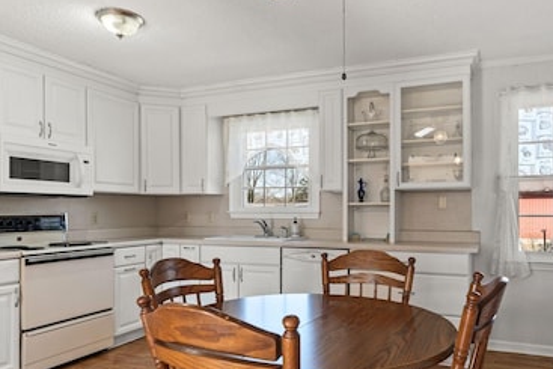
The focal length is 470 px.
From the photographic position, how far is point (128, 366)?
140 inches

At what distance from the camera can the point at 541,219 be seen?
11.7 ft

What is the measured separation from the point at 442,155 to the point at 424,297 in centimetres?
124

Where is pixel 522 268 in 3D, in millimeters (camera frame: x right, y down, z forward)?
(2000, 685, 3550)

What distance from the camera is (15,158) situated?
12.1 feet

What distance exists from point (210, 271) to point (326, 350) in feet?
3.31

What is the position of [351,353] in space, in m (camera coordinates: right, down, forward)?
(0.23, 0.50, 1.34)

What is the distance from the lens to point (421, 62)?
384 cm

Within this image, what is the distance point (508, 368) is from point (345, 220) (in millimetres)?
1753

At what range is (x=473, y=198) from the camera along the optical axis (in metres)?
3.84

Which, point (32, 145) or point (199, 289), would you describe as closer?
point (199, 289)

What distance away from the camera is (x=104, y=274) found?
3958mm

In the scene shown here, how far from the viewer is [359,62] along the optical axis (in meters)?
4.02

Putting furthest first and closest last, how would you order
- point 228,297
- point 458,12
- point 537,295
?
point 228,297 > point 537,295 > point 458,12

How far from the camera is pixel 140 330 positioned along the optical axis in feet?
14.6

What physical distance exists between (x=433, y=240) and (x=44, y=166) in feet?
10.7

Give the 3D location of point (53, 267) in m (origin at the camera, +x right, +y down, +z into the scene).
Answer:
(-1.60, 0.62, 3.54)

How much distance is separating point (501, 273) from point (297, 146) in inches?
89.3

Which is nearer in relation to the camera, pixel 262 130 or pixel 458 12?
pixel 458 12

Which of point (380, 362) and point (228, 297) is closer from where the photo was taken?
point (380, 362)

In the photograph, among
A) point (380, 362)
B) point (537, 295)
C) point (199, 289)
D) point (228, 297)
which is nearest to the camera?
point (380, 362)

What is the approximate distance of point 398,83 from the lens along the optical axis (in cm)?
395

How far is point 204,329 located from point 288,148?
381cm
